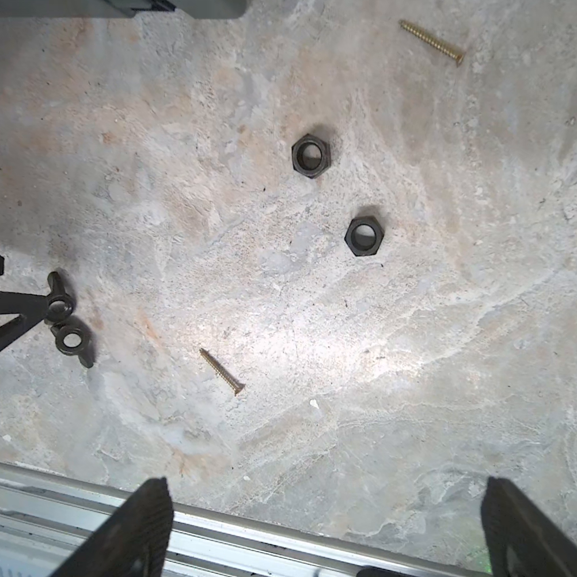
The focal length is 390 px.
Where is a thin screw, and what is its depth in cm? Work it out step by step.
Position in the image: (226, 376)
Edges: (199, 350), (240, 391)
Span in pixels = sqrt((240 - 199)**2 + (391 - 350)**2) = 58 px
Real span ~ 4.0 cm
Depth = focal length * real span / span in pixels = 390 * 4.0 / 58 = 26.9 cm
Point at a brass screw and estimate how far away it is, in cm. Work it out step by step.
Position in the image: (422, 33)
Edges: (403, 19), (462, 60)
Span in pixels = sqrt((462 - 403)**2 + (60 - 19)**2) = 72 px
Real span ~ 3.7 cm
Depth = focal length * real span / span in pixels = 390 * 3.7 / 72 = 20.0 cm
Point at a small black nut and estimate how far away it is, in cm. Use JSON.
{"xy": [364, 230], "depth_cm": 23.2}
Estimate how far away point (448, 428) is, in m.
0.252
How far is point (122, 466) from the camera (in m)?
0.315
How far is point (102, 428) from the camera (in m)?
0.309
